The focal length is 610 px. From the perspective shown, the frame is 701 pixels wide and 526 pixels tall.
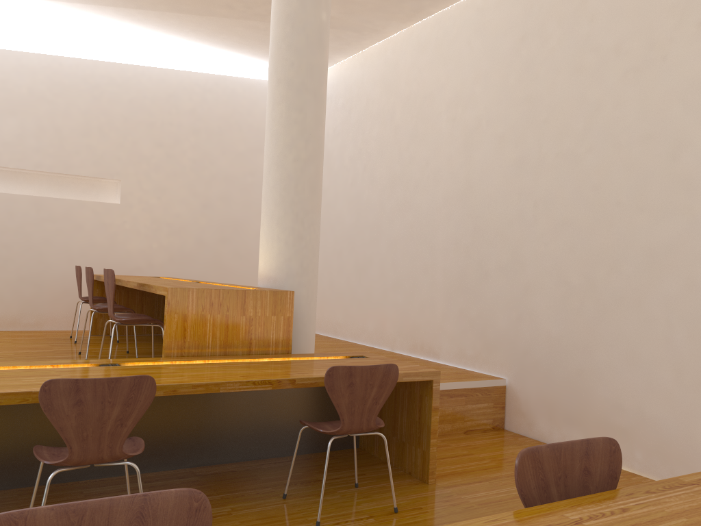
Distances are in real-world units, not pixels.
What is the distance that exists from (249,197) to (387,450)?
505cm

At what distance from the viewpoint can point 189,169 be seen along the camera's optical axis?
702cm

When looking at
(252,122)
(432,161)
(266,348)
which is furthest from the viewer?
(252,122)

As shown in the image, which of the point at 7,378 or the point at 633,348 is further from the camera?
the point at 633,348

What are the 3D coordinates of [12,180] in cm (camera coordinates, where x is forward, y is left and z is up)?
(632, 352, 86)

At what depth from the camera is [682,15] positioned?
3.49 meters

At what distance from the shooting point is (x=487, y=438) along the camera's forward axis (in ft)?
13.9

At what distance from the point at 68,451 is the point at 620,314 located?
313 cm

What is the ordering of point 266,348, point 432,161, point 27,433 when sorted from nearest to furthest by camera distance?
point 27,433
point 266,348
point 432,161

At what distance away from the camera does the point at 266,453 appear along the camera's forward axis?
11.6 ft

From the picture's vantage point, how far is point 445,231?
5.26 meters

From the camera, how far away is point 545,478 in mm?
1504

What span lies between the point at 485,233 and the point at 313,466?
2350 millimetres

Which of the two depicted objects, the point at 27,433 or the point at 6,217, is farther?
the point at 6,217

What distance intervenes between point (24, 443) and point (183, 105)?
16.0 feet

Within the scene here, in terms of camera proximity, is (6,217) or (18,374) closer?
(18,374)

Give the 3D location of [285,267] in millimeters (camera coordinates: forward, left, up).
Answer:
(4156, 448, -30)

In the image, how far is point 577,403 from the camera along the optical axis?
3990mm

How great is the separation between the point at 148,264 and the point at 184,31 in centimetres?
255

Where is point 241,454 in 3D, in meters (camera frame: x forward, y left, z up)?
(3.47, 0.62, -1.09)

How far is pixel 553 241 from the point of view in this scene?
13.9 feet

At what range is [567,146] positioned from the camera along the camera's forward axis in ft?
13.7

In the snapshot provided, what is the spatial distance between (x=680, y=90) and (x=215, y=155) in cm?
509
